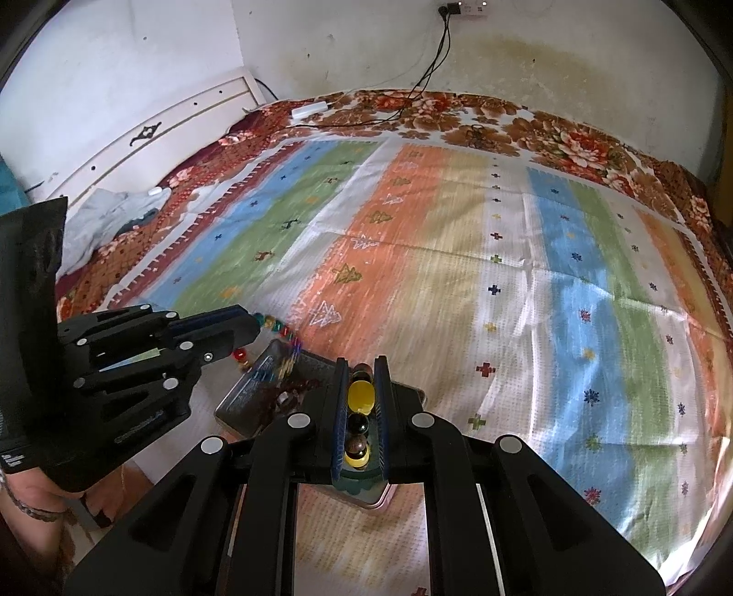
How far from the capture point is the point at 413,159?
0.587 metres

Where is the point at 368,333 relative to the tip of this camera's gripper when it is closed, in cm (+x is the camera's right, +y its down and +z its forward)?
(0.2, 0.0, 18.4)

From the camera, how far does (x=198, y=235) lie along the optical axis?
481 millimetres

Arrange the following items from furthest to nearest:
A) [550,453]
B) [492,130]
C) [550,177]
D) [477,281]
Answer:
[492,130], [550,177], [477,281], [550,453]

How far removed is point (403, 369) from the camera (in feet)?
0.920

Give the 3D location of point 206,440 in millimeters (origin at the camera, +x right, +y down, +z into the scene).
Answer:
(-46, 40, 64)

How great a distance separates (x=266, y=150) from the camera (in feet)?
2.425

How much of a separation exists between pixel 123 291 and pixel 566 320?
28.43 inches

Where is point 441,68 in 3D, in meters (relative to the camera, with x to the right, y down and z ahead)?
(0.275, -0.830, 0.728)

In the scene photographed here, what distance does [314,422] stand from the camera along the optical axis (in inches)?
2.99

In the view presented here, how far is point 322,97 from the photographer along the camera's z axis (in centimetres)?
94.8

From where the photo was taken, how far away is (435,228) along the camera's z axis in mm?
419

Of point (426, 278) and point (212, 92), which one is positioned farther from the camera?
point (212, 92)

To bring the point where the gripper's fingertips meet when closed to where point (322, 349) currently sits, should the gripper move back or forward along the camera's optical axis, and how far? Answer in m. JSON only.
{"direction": "forward", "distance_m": 0.176}

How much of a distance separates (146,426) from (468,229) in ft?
1.459

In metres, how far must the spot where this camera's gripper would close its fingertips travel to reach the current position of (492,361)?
0.196

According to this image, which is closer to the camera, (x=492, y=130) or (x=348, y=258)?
(x=348, y=258)

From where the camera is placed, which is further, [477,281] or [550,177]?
[550,177]

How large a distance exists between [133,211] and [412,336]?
0.792m

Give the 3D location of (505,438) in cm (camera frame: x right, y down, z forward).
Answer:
(3.9, 3.8, 6.5)

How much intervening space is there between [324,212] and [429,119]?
0.579 m

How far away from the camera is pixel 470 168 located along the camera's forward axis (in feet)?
1.812

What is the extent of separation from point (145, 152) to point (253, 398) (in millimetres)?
1001

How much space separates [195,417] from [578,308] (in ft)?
1.602

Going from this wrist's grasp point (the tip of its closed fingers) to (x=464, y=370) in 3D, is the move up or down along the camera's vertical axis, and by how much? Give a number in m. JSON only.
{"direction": "down", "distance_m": 0.035}

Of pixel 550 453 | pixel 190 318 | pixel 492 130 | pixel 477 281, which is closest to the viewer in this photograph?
pixel 190 318

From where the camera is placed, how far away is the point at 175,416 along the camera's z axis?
9.2 centimetres
